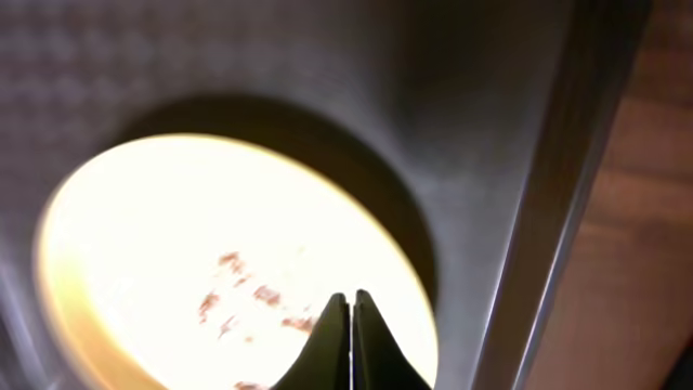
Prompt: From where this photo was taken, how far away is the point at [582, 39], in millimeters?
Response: 109 mm

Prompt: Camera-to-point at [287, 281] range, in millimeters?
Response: 154 mm

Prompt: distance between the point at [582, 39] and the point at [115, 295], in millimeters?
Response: 230 mm

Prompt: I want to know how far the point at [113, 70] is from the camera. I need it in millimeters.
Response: 144 mm

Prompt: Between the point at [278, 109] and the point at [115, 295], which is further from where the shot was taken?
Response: the point at [115, 295]

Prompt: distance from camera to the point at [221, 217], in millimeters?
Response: 151 mm

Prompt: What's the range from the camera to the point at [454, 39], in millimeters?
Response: 115 mm

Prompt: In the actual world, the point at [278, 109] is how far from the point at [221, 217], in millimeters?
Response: 53 mm

